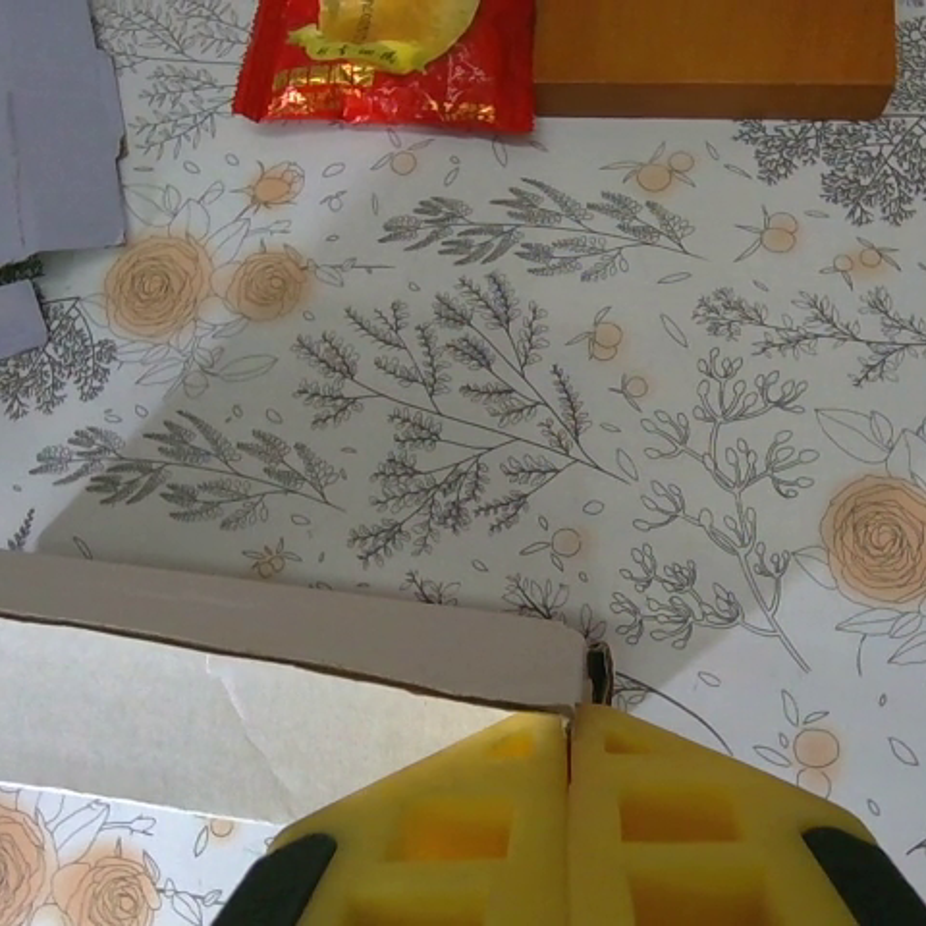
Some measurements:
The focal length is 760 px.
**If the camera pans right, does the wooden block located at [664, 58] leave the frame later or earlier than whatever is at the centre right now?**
later

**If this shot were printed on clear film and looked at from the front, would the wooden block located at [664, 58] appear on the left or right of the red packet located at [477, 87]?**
right

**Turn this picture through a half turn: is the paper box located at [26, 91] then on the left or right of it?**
right

